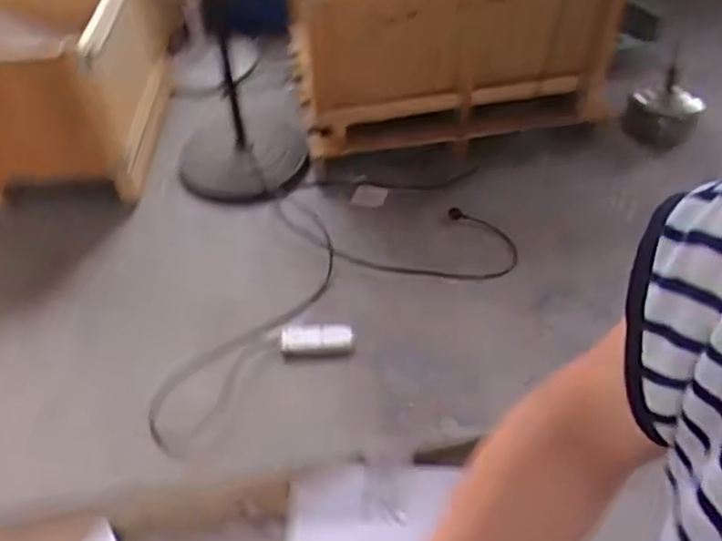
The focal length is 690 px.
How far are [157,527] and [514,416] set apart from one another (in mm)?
349

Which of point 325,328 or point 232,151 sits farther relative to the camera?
point 232,151

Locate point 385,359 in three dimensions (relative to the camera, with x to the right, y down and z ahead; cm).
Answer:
(6.6, 24.1, 186.6)

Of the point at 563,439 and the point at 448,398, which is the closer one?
the point at 563,439

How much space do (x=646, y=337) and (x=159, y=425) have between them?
1.555 metres

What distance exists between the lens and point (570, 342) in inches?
78.26

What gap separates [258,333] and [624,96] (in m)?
1.726

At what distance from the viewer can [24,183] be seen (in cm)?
226.5

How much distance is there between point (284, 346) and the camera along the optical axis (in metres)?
1.801

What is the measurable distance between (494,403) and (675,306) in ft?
5.105

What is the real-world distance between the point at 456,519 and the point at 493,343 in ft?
4.985

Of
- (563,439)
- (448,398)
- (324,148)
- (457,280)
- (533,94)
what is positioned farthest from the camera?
(533,94)

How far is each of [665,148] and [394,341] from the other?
4.538 feet

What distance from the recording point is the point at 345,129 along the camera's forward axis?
2.383 metres

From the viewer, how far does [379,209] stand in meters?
2.401

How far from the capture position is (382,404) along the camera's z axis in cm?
178.5

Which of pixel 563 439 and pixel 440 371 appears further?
pixel 440 371

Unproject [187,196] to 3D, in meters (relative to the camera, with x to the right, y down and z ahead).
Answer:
(-0.611, -0.261, 2.416)

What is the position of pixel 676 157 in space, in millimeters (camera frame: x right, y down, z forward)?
(1160, -417, 2524)

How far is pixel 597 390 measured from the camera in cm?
40.8

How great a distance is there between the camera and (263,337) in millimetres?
1887

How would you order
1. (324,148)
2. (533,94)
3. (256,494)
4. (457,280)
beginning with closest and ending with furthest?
(256,494) < (457,280) < (324,148) < (533,94)

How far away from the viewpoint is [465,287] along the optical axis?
6.793ft
